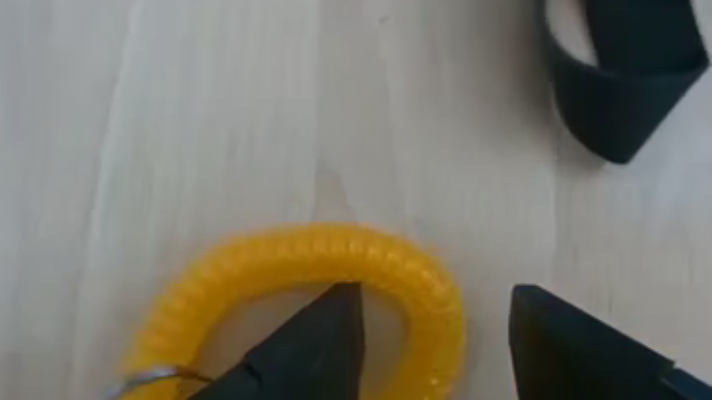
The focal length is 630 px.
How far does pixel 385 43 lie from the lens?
10.3 centimetres

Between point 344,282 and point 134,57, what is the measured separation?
0.152 feet

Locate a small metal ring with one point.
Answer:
[125,389]

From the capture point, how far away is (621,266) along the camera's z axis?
10.8cm

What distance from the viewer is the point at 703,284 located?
11.1 cm

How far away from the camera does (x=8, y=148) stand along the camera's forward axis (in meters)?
0.090

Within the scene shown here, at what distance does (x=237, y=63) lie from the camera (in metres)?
0.098

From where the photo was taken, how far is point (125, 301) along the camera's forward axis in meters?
0.092

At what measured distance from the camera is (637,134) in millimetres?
106

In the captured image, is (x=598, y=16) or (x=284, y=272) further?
(x=598, y=16)

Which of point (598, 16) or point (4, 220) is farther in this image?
point (598, 16)

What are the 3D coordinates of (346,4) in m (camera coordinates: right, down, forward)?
(-0.002, -0.032, 0.102)

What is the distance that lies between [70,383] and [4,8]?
55 mm

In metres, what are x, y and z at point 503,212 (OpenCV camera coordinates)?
(0.025, 0.002, 0.104)

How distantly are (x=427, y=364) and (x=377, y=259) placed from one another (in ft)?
0.060

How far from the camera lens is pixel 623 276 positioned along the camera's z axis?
10.7cm

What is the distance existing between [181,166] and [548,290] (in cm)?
6.3
